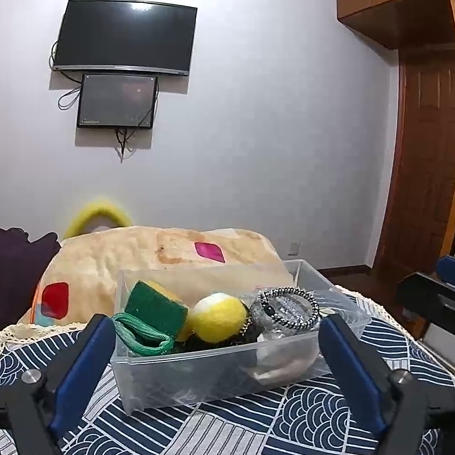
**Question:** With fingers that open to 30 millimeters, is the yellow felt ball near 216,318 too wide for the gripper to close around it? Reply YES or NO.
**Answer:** YES

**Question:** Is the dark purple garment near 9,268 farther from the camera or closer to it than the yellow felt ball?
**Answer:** farther

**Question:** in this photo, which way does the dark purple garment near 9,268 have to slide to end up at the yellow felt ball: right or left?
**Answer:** right

